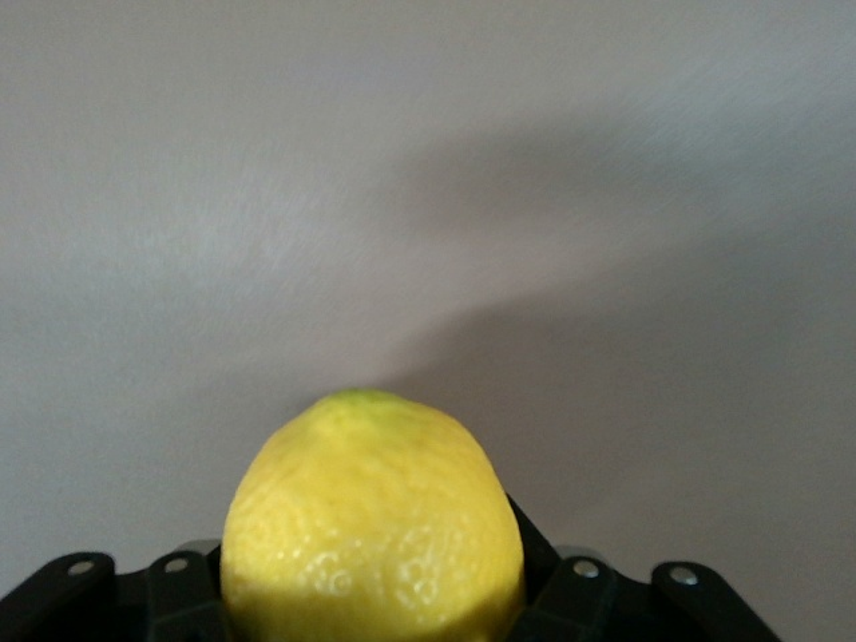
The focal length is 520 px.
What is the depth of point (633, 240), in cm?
18.1
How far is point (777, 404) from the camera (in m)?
0.193
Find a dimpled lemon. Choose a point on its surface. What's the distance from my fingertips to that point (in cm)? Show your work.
Where the fingertips would meet: pixel (399, 522), depth ~ 16.4 cm
Dimpled lemon: pixel (372, 531), depth ~ 8.5 cm
Forward = object depth - fingertip depth = 8.5 - 16.4 = -7.9 cm
Right of the fingertips ~ 0.1 cm
Down from the fingertips ~ -2.9 cm
Straight-line distance = sqrt(forward**2 + right**2 + down**2) = sqrt((-7.9)**2 + 0.1**2 + (-2.9)**2) = 8.4 cm
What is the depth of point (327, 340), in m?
0.190
